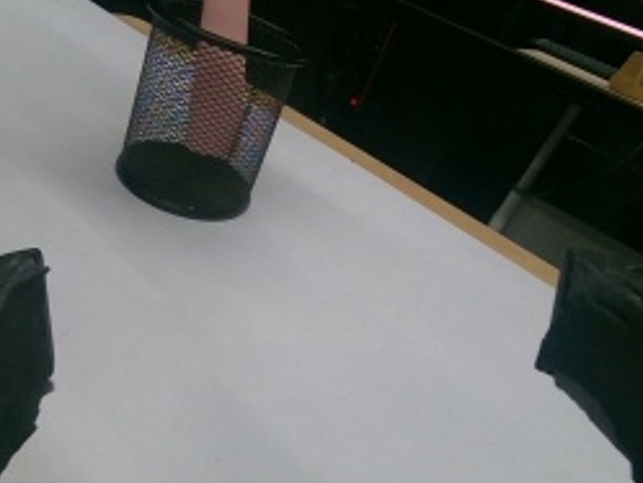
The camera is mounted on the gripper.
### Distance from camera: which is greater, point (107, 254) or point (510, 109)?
Point (510, 109) lies farther out.

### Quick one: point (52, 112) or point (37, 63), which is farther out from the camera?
Point (37, 63).

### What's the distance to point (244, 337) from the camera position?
Maybe 245 mm.

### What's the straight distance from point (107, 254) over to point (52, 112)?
Around 150 mm, point to point.

